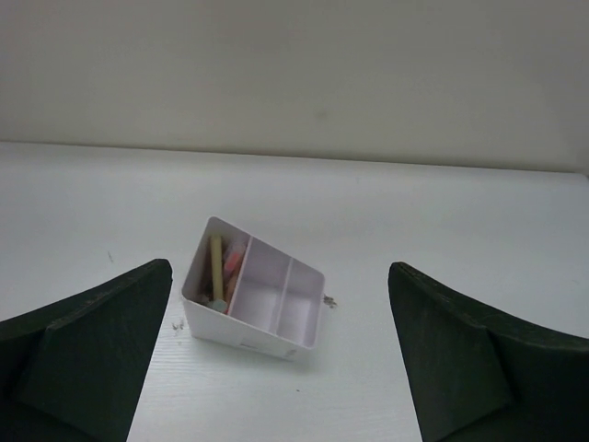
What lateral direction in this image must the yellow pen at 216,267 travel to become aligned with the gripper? right
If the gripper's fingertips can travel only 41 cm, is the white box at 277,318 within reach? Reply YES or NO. YES
